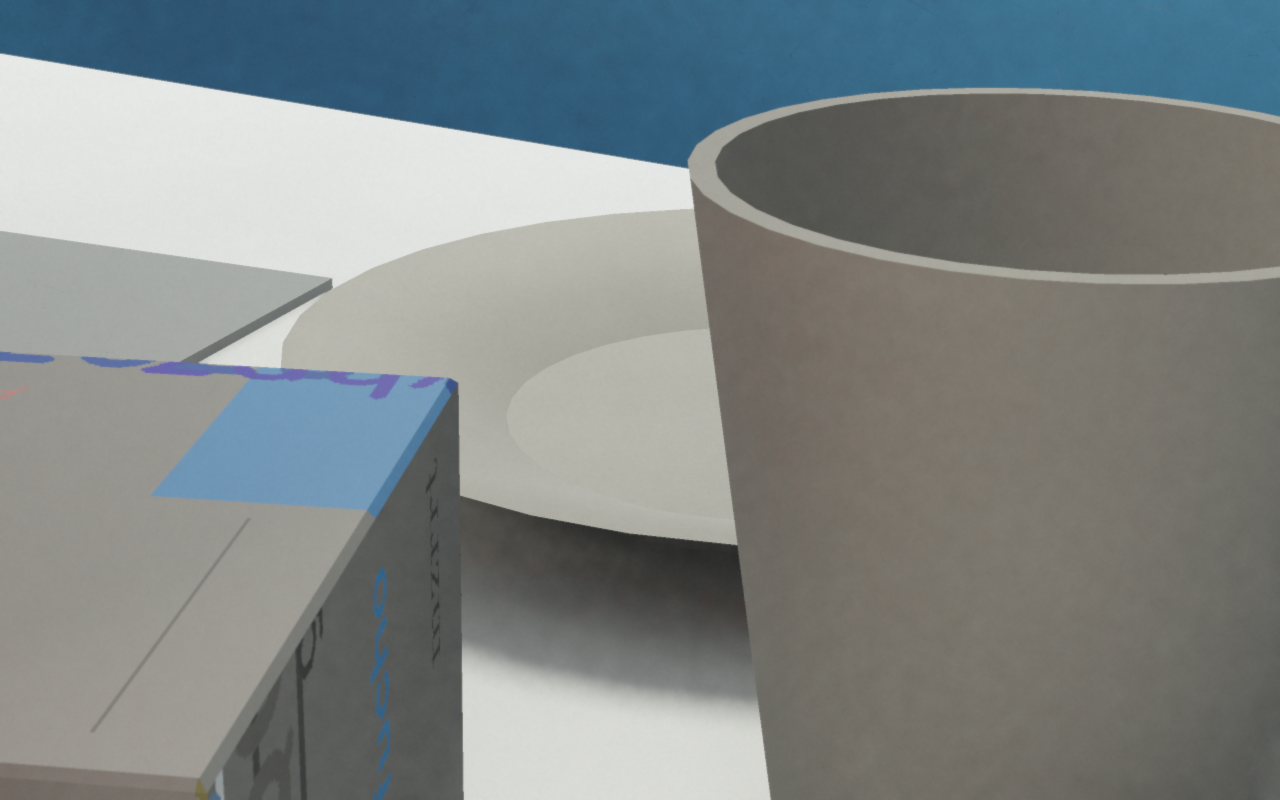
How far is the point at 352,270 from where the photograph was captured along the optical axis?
0.517 meters

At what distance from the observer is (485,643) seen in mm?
351

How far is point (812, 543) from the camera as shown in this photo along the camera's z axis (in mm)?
261

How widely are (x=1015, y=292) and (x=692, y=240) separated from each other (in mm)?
260

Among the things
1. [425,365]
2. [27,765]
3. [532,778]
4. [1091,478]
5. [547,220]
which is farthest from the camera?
[547,220]

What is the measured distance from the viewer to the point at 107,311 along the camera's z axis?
48.3 cm

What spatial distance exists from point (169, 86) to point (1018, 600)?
0.467m

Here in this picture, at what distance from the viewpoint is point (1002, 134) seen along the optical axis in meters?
0.307

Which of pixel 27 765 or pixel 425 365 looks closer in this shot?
pixel 27 765

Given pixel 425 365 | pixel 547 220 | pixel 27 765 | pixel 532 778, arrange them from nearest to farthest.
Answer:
pixel 27 765, pixel 532 778, pixel 425 365, pixel 547 220

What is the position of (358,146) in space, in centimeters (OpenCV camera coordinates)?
(-7.0, -6.3, 61.5)

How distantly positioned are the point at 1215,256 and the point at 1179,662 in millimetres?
66

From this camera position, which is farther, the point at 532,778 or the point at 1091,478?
the point at 532,778

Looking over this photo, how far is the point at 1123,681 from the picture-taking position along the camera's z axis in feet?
0.834

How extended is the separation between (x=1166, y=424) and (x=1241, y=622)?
0.091ft

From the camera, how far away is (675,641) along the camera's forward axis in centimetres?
35.2

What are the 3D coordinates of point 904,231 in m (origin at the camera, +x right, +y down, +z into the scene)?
(0.033, -0.021, 0.307)

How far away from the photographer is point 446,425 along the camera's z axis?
26.6 centimetres

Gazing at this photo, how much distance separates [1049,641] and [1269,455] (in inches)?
1.13

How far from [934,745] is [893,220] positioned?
74mm

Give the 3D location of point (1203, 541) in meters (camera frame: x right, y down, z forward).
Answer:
(0.056, 0.014, 0.248)

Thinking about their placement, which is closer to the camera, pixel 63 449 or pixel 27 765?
pixel 27 765

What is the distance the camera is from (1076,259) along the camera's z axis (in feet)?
1.016
